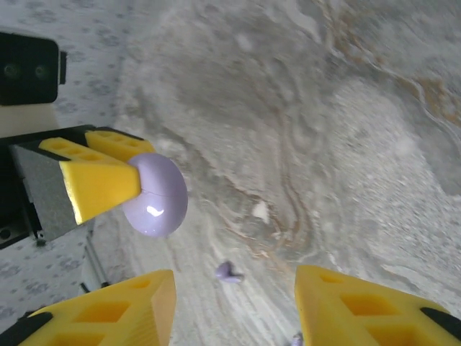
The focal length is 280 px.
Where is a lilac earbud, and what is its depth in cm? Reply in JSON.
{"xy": [155, 213], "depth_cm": 15.0}
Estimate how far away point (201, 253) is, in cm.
32.5
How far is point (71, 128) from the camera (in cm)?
19.5
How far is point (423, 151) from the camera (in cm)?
16.0
